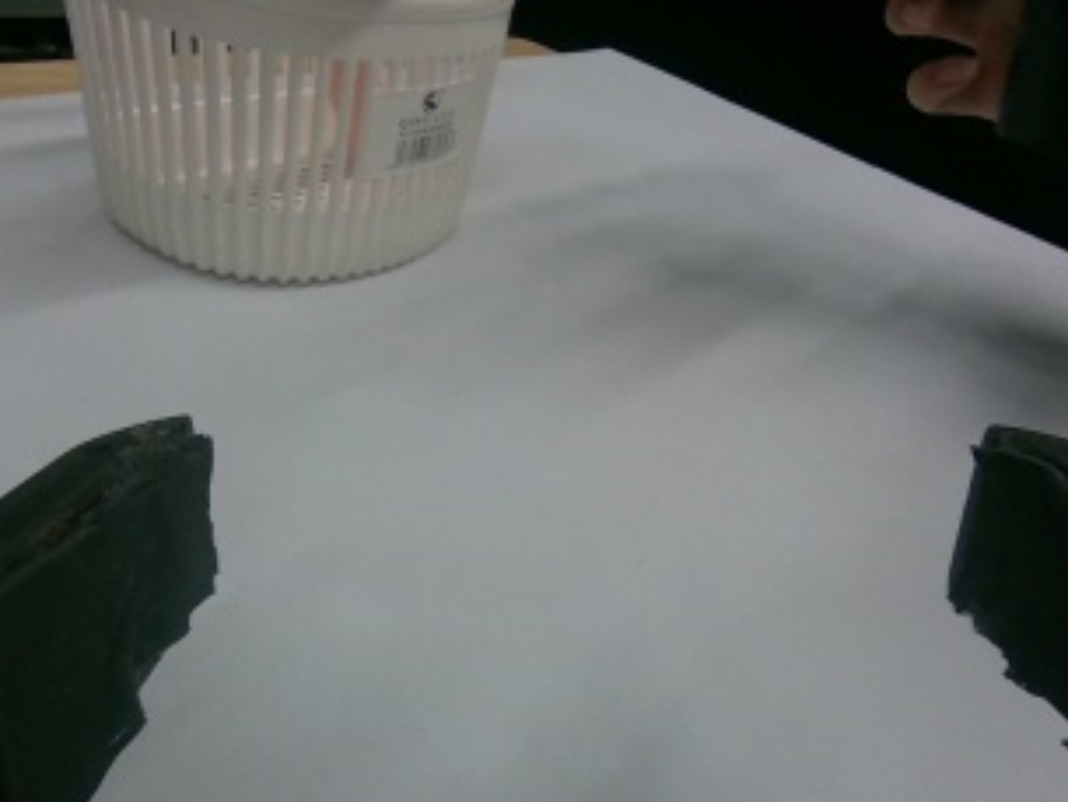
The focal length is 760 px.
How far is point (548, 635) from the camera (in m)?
0.19
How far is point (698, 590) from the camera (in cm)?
21.1
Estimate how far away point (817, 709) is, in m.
0.19
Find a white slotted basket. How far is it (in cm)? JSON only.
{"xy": [288, 113], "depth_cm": 23.2}
